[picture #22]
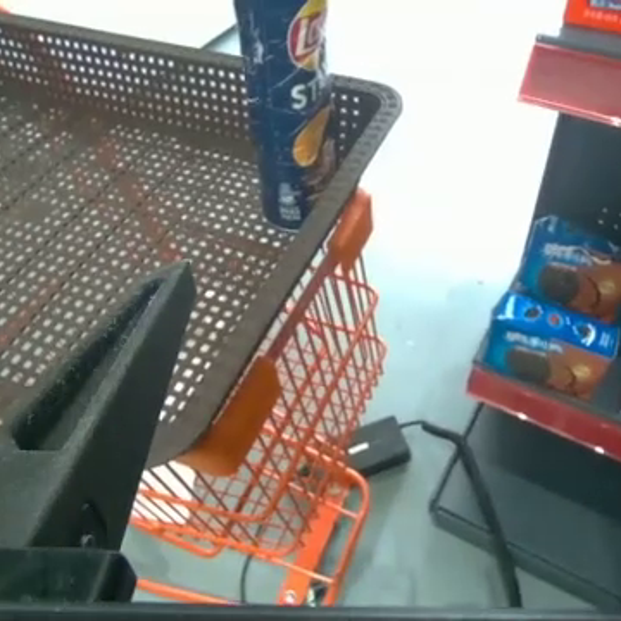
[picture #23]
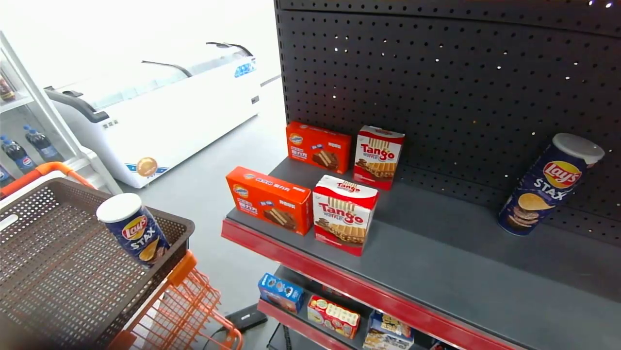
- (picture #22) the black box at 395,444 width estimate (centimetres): 11.9
